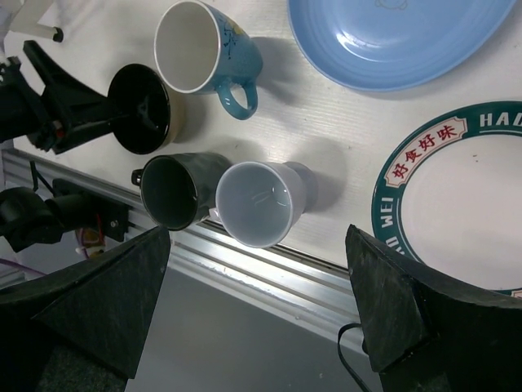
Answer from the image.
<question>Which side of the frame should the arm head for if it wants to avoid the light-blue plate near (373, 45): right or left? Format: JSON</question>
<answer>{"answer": "left"}</answer>
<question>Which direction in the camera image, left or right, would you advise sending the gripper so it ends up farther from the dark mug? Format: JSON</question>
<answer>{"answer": "right"}</answer>
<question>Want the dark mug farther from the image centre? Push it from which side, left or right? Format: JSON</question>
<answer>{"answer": "right"}</answer>
